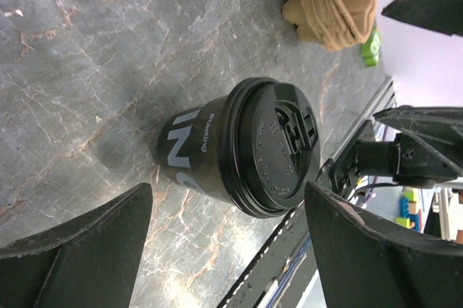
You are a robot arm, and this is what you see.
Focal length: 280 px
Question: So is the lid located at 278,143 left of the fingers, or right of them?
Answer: right

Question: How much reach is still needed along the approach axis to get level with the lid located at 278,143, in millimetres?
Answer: 32 mm

